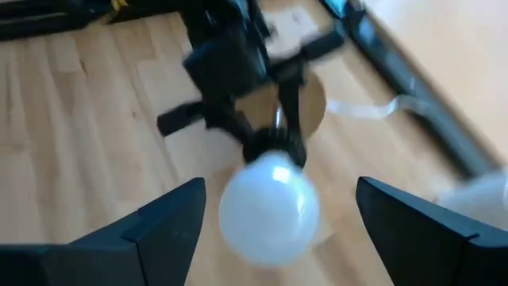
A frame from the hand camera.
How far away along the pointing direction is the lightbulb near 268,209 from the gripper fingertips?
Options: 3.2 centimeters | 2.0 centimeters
2.0 centimeters
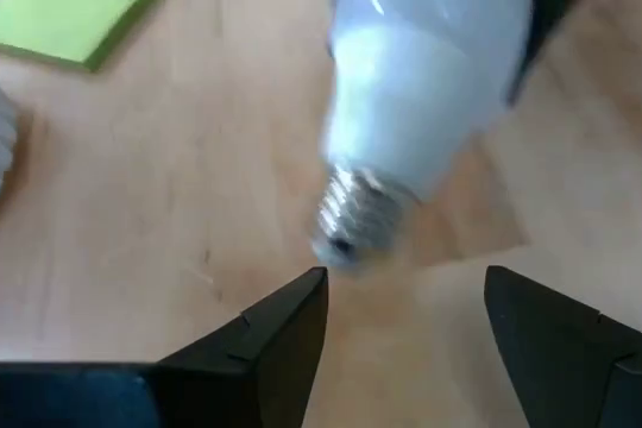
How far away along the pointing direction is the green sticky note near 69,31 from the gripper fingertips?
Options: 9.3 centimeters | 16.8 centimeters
9.3 centimeters
